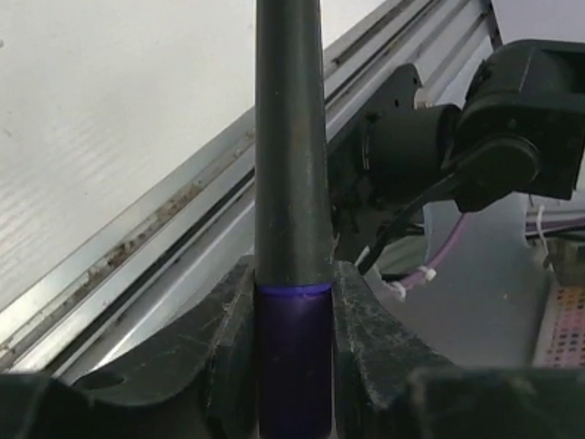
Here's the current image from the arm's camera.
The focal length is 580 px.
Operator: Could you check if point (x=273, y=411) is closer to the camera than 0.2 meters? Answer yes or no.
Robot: yes
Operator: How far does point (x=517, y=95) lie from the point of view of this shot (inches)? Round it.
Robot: Its depth is about 11 inches.
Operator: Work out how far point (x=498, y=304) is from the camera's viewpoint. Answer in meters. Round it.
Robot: I'd estimate 0.60 meters.
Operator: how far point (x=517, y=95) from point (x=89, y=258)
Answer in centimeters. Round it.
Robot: Approximately 22 centimeters.
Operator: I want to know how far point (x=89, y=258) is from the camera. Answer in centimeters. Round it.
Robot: Its depth is about 24 centimeters.
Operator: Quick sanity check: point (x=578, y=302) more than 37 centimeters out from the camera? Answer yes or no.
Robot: yes
